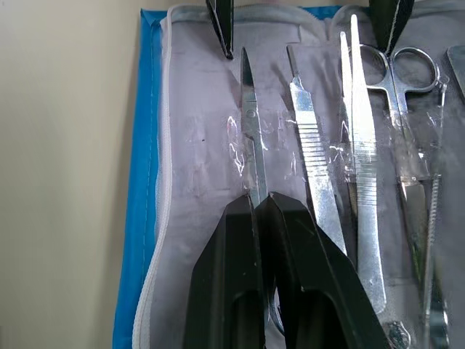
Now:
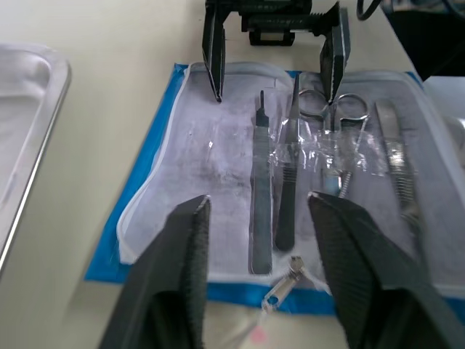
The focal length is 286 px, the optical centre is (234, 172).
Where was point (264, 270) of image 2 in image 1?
hidden
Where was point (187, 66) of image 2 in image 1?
[164, 13]
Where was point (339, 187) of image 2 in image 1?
[427, 206]
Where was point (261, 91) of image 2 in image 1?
[287, 47]
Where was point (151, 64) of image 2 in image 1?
[104, 10]
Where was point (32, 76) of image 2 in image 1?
out of view
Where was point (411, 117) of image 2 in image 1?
out of view
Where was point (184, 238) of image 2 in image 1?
on the gripper
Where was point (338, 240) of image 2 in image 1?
on the gripper
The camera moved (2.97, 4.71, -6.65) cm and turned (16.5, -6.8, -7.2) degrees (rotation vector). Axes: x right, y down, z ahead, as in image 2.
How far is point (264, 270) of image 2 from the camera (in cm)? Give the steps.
In image 1: hidden, so can't triangulate
Depth by eye ≈ 14.2 cm
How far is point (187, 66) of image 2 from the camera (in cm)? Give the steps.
In image 1: (164, 13)
Lens distortion: small
Without the rotation = (164, 13) rotated by (-16.5, 6.8, 7.2) degrees = (218, 105)
Parallax in y = 105 - 66 = 39 px
Pixels from centre = 105 - 172 = -67 px
Depth = (focal length × move down - pixels from centre × move ahead) / parallax = (286 × 4.71 - (-67) × (-6.65)) / 39 = (1347.06 - 445.55) / 39 = 901.51 / 39 = 23.1 cm
